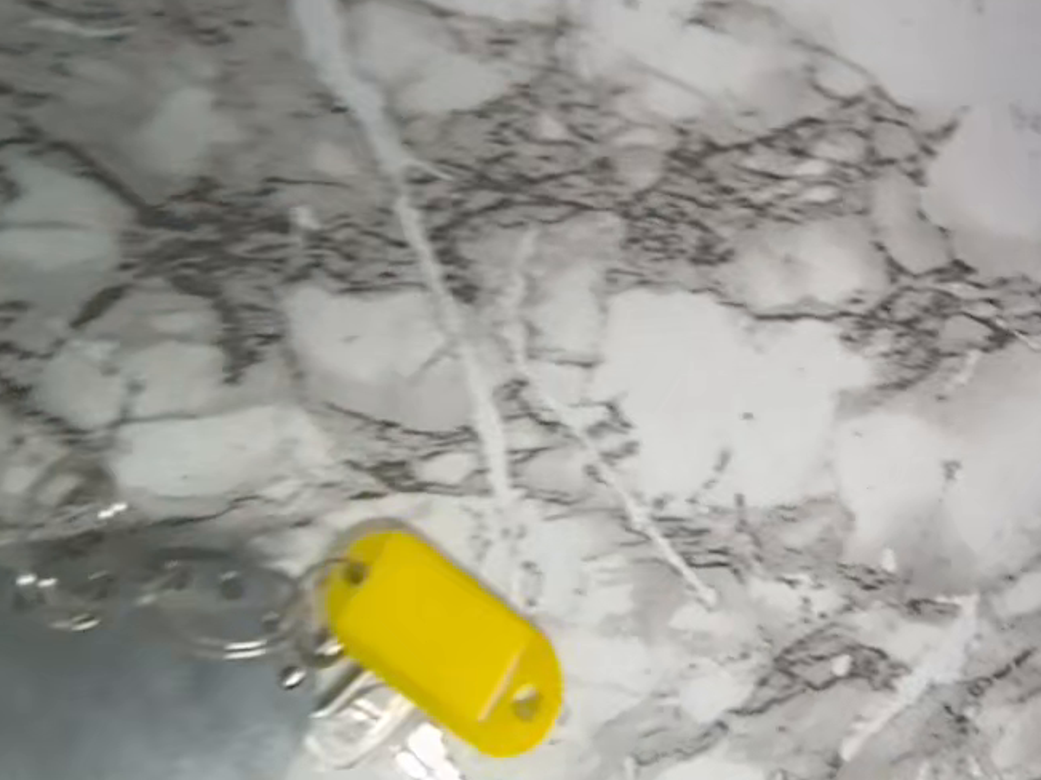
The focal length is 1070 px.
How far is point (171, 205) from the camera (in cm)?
17.4
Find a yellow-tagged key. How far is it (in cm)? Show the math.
Position in the image: (414, 617)
Edges: (336, 560), (551, 724)
Size in the image = sqrt((551 - 336)^2 + (724 - 560)^2) = 270 px
Physical size: about 4.9 cm
Depth = focal length * physical size / size in the image = 1070 * 4.9 / 270 = 19.4 cm
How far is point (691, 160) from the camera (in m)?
0.215
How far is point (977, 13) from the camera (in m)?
0.248
